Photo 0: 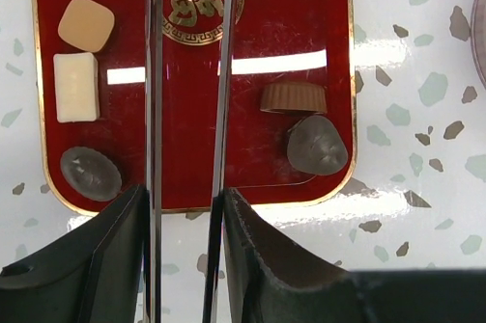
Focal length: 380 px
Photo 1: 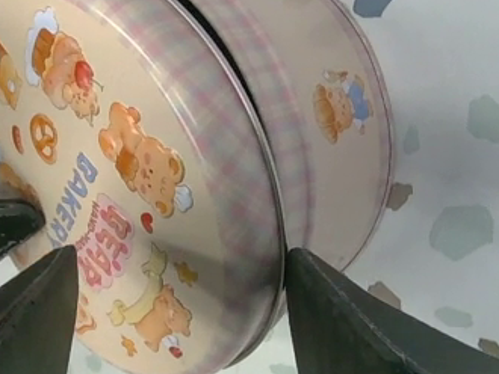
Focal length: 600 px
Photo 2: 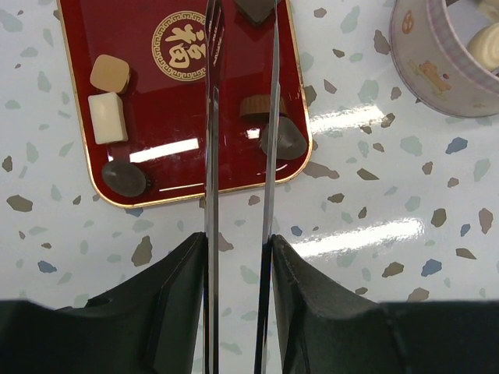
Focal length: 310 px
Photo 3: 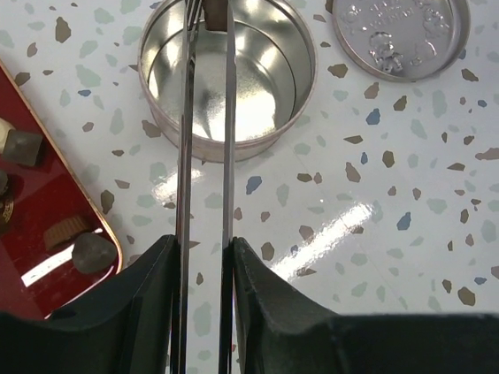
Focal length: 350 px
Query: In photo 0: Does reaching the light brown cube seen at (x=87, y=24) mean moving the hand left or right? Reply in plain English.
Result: Should be left.
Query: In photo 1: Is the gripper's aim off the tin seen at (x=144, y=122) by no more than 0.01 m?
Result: nope
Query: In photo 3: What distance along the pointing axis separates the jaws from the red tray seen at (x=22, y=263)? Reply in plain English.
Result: 0.061 m.
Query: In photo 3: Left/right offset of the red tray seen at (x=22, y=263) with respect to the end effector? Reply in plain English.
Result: I'd say 0.157 m left.
